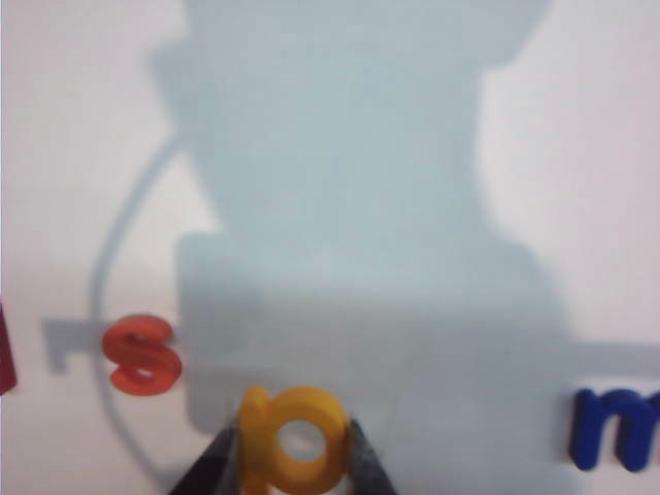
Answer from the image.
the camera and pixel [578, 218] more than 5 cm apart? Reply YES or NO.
YES.
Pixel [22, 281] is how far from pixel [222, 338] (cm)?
I get 5.9 cm.
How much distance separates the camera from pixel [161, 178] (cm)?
The camera is 12.3 cm from pixel [161, 178].
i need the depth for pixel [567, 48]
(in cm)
It's about 10.8 cm away.
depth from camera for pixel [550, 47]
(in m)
Close to 0.108 m.
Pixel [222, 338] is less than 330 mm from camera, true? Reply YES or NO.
YES.
